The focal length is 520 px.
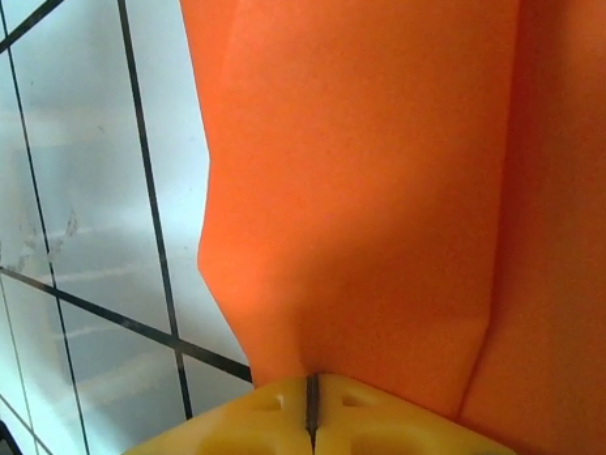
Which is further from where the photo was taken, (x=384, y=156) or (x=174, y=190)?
(x=174, y=190)

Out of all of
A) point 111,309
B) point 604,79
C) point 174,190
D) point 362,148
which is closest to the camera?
point 604,79

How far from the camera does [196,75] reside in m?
0.106

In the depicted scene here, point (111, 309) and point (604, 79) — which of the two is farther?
point (111, 309)

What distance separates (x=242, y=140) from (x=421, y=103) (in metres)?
0.036

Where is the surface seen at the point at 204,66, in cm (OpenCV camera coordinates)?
(-2.0, -3.3, 10.3)

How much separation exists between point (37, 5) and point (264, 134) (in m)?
0.125

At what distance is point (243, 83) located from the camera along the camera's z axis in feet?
0.279

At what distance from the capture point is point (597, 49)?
0.052 m

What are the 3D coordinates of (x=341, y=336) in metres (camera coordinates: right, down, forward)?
(0.006, 0.018, 0.087)

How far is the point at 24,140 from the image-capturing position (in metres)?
0.202

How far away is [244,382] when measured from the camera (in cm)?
11.7

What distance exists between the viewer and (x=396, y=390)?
81 mm

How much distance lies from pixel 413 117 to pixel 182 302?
0.282 feet

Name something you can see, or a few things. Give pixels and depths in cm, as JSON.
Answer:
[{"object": "paper", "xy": [408, 130], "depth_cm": 6.7}]

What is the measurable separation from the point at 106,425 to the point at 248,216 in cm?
14.4

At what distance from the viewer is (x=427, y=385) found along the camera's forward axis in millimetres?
77

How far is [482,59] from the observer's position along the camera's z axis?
0.060 m
